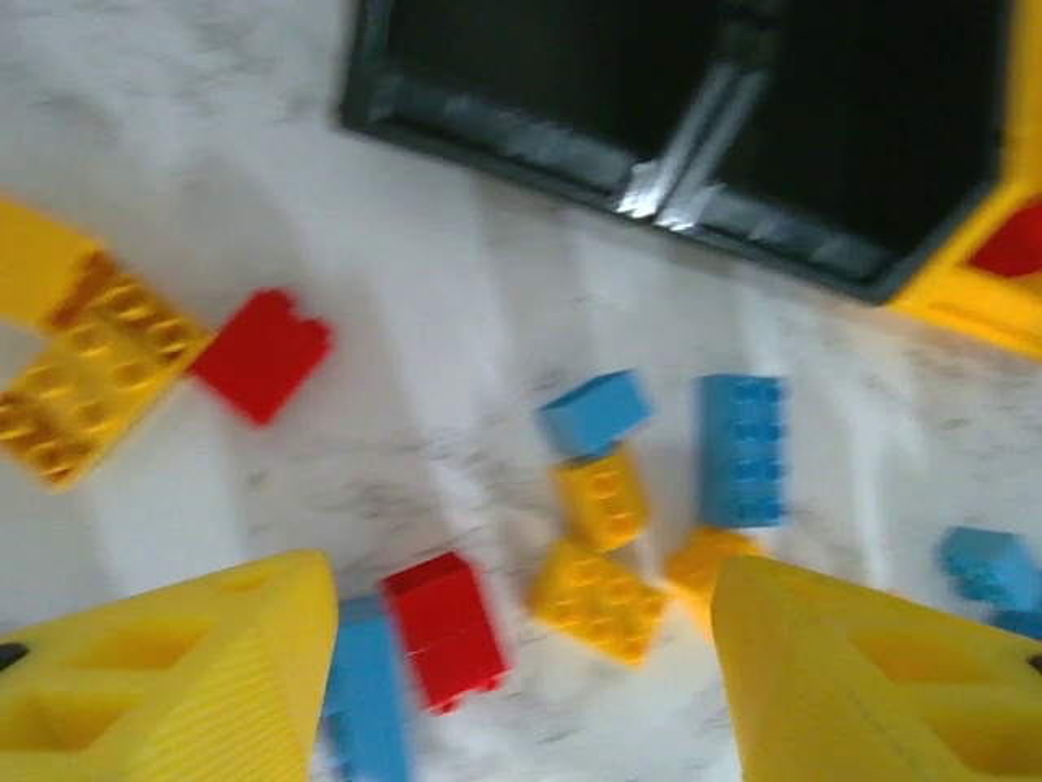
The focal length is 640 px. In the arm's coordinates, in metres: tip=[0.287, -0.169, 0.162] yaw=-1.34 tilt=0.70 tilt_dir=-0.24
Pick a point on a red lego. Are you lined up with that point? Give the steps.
Red lego: at (266, 351)
Spot straight below the gripper: (380, 505)
Gap right in the image ≈ -0.042 m
Gap up in the image ≈ 0.053 m
Image right, in the arm's axes = (cos(yaw), sin(yaw)) = (cos(-1.34), sin(-1.34)) = (0.229, -0.973)
Image up, in the arm's axes = (-sin(yaw), cos(yaw)) = (0.973, 0.229)
Move = gap right × image right + gap up × image up = -0.042 × (0.229, -0.973) + 0.053 × (0.973, 0.229) = (0.042, 0.053) m
Target = tip + move = (0.287, -0.169) + (0.042, 0.053) = (0.329, -0.116) m
Distance to move = √(0.042² + 0.053²) = 0.068 m
Lined up (within 0.02 m)? 0.068 ≥ 0.02, so no
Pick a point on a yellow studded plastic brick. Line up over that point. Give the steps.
Yellow studded plastic brick: at (588, 595)
Spot straight below the gripper: (380, 505)
Gap right in the image ≈ 0.074 m
Gap up in the image ≈ -0.032 m
Image right, in the arm's axes = (cos(yaw), sin(yaw)) = (cos(-1.34), sin(-1.34)) = (0.229, -0.973)
Image up, in the arm's axes = (-sin(yaw), cos(yaw)) = (0.973, 0.229)
Move = gap right × image right + gap up × image up = 0.074 × (0.229, -0.973) + (-0.032) × (0.973, 0.229) = (-0.014, -0.079) m
Target = tip + move = (0.287, -0.169) + (-0.014, -0.079) = (0.273, -0.248) m
Distance to move = √((-0.014)² + (-0.079)²) = 0.080 m
Already lined up (within 0.02 m)? 0.080 ≥ 0.02, so no
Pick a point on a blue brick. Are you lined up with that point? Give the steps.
Blue brick: at (583, 422)
Spot straight below the gripper: (380, 505)
Gap right in the image ≈ 0.066 m
Gap up in the image ≈ 0.032 m
Image right, in the arm's axes = (cos(yaw), sin(yaw)) = (cos(-1.34), sin(-1.34)) = (0.229, -0.973)
Image up, in the arm's axes = (-sin(yaw), cos(yaw)) = (0.973, 0.229)
Move = gap right × image right + gap up × image up = 0.066 × (0.229, -0.973) + 0.032 × (0.973, 0.229) = (0.046, -0.057) m
Target = tip + move = (0.287, -0.169) + (0.046, -0.057) = (0.333, -0.226) m
Distance to move = √(0.046² + (-0.057)²) = 0.073 m
Lined up (within 0.02 m)? 0.073 ≥ 0.02, so no
